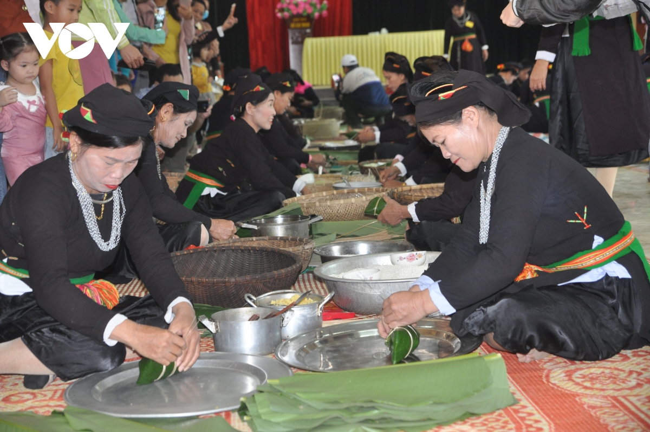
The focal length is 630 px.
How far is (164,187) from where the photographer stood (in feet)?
9.80

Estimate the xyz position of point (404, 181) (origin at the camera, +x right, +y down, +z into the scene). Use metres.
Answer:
(0.53, -0.23, 4.24)

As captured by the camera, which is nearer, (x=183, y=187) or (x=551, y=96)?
(x=551, y=96)

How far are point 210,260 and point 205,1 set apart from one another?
16.5 ft

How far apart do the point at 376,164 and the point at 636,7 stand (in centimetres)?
263

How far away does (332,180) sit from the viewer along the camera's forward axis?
439cm

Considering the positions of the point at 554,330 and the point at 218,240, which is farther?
the point at 218,240

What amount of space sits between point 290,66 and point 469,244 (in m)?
11.2

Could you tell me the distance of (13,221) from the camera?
5.54 ft

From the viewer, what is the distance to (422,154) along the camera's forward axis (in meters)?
4.11

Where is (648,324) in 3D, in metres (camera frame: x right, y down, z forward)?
(0.88, 0.29, 1.70)

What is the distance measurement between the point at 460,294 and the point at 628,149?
191 cm

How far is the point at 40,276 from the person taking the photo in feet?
5.16

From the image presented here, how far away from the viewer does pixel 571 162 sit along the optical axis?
5.51 feet

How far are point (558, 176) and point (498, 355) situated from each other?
20.1 inches

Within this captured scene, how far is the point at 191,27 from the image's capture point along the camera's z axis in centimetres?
580

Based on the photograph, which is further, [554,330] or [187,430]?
[554,330]

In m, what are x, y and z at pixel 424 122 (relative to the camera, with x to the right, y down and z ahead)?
(0.26, -0.24, 1.65)

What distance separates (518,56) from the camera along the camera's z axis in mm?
13445

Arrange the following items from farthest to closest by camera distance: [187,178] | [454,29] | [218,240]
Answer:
[454,29] → [187,178] → [218,240]

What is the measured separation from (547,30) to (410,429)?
245cm

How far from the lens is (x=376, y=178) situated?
177 inches

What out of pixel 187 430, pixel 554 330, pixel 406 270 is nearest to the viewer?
pixel 187 430
